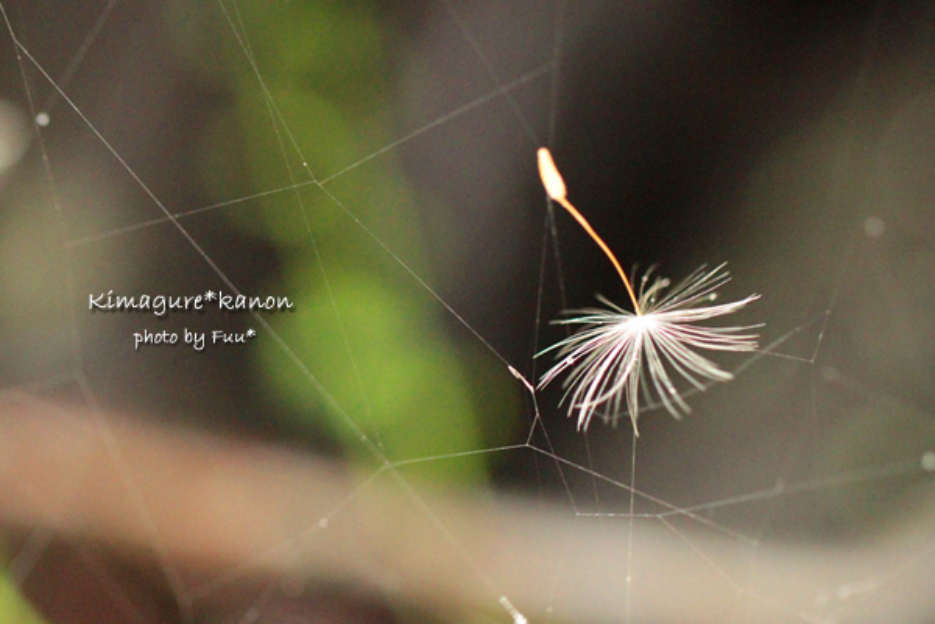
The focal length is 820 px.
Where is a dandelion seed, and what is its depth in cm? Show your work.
Pixel: (641, 336)
Edges: (538, 155), (688, 411)
Size in the image = sqrt((688 - 538)^2 + (411 - 155)^2) = 297 px
Real size: about 1.4 cm
Distance = focal length * real size / size in the image = 820 * 1.4 / 297 = 3.9 cm
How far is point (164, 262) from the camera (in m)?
0.041
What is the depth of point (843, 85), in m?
0.036
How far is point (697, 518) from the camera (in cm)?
3.9
